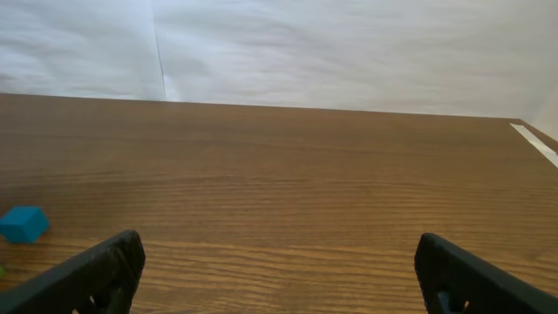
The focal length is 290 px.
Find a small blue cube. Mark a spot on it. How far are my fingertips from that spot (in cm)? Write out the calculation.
Where the fingertips would meet: at (278, 247), depth ≈ 9.9 cm
Small blue cube: at (23, 222), depth ≈ 28.9 cm
Ahead = object depth − fingertip depth = 28.9 − 9.9 = 19.0 cm
Right of the fingertips ≈ -25.9 cm
Down from the fingertips ≈ 3.4 cm
Straight-line distance = √(ahead² + right² + down²) = √(19.0² + (-25.9)² + 3.4²) = 32.3 cm
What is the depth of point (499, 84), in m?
0.62
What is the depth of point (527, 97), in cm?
63.7
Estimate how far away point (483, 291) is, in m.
0.07
